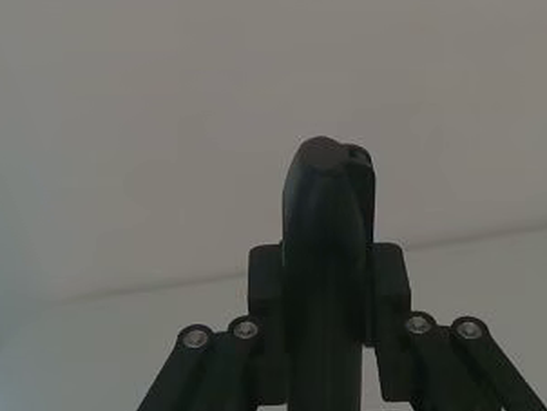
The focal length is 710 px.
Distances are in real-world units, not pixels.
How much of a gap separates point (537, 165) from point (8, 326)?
616mm

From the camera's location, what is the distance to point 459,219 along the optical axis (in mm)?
600

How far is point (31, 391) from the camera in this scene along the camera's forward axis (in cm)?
64.1

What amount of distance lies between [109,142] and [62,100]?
56 millimetres

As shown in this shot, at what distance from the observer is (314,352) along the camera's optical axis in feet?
0.51

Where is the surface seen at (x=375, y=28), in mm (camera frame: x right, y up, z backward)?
(77, 134, -525)

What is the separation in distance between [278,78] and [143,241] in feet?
0.78

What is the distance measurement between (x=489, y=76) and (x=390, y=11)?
9.1cm

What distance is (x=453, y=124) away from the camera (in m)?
0.55

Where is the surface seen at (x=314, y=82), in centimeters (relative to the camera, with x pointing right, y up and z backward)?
(3.3, 9.9, -56.2)

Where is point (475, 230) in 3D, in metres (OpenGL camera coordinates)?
(0.166, -0.020, -0.586)

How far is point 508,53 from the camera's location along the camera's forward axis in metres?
0.51

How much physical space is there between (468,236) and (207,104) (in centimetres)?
24.2

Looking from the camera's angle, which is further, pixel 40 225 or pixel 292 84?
pixel 40 225

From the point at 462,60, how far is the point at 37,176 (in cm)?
42.4

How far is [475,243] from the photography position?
0.57 metres

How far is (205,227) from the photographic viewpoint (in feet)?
2.22

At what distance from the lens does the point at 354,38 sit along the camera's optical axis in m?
0.53

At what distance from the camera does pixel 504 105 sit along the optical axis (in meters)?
0.53

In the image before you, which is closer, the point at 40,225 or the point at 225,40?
the point at 225,40
